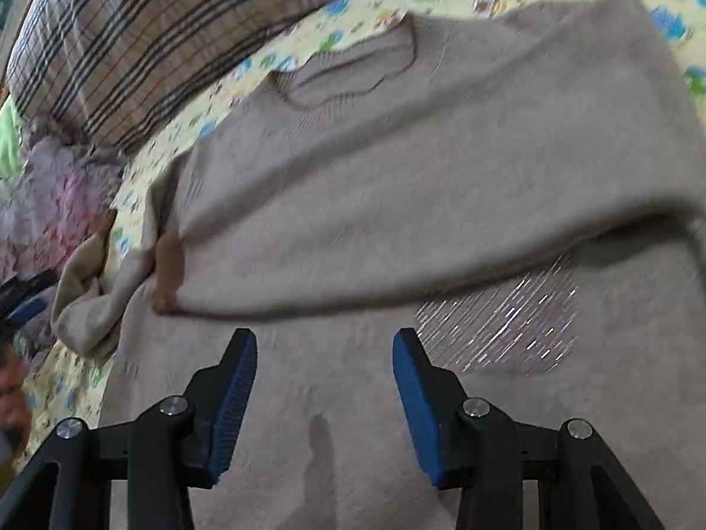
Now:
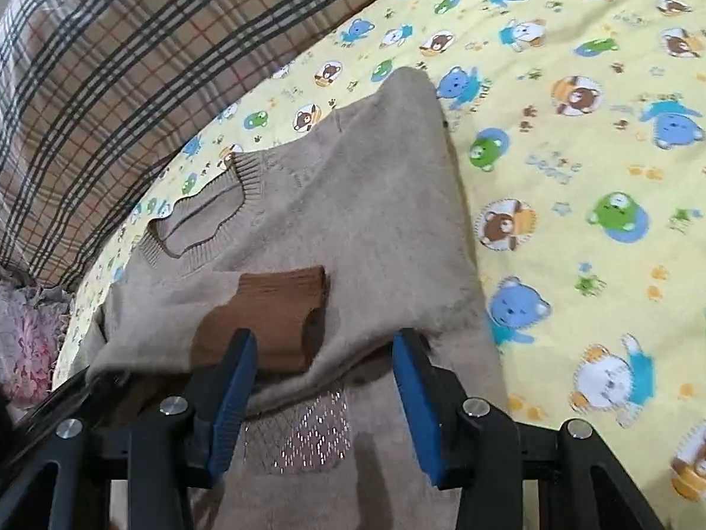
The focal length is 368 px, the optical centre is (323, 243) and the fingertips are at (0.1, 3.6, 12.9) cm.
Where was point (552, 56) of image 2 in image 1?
out of view
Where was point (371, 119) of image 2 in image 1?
[597, 16]
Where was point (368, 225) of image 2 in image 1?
[593, 109]
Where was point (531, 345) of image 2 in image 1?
out of view
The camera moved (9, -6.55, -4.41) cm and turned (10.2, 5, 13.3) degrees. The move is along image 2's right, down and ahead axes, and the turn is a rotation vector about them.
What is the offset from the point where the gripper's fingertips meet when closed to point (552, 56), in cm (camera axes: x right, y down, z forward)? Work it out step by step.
Same point in image 1: out of view, so can't triangulate
Estimated depth ≈ 17.4 cm
Right of the camera ≈ 14.3 cm
Down from the camera ≈ -11.7 cm
From the fingertips = (right, down, depth) - fingertips = (14.3, -11.7, 17.4) - (0.1, 3.6, 12.9) = (14.2, -15.3, 4.5) cm
Would the fingertips close on that exact spot? no
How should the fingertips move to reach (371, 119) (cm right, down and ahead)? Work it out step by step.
Same point in image 1: (597, 16)
Lens distortion: too large to triangulate
Estimated depth ≈ 22.8 cm
Right of the camera ≈ 3.1 cm
Down from the camera ≈ -8.1 cm
From the fingertips = (right, down, depth) - fingertips = (3.1, -8.1, 22.8) - (0.1, 3.6, 12.9) = (3.0, -11.7, 9.9) cm
Would the fingertips close on that exact spot? no
